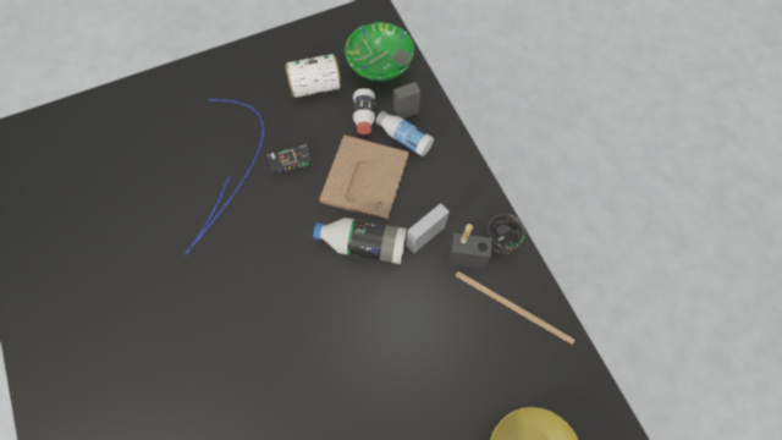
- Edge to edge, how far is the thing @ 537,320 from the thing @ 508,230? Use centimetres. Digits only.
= 7.5
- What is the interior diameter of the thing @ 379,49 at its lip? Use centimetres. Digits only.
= 15.1
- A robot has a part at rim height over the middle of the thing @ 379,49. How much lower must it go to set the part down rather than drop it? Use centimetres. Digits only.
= 4.5
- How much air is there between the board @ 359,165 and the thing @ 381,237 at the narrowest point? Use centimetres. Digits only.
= 2.9
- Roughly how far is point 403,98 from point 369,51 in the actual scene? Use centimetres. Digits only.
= 21.1
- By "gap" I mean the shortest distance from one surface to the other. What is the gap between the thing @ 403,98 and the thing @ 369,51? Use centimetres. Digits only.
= 5.8
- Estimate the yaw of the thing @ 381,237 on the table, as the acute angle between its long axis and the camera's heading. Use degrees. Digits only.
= 81
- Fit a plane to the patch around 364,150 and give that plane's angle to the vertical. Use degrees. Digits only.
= 90
